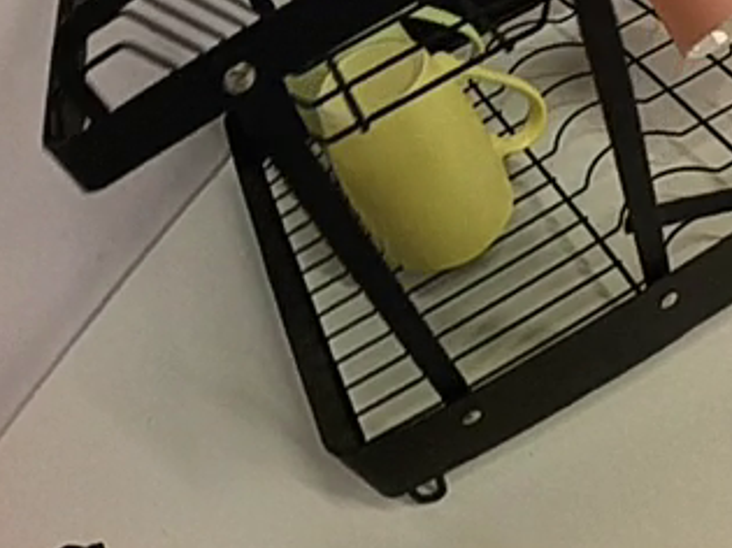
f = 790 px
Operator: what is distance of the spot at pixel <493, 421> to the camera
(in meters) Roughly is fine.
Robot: 0.33 m from the camera.
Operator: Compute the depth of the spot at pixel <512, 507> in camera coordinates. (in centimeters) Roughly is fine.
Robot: Roughly 35 cm.
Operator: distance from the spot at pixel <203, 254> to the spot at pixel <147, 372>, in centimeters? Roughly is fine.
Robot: Roughly 9 cm.
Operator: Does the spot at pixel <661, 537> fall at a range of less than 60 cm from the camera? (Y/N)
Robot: Y
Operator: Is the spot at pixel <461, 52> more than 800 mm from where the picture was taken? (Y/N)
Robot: N
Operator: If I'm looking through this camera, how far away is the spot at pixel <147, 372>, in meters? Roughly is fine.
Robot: About 0.50 m.
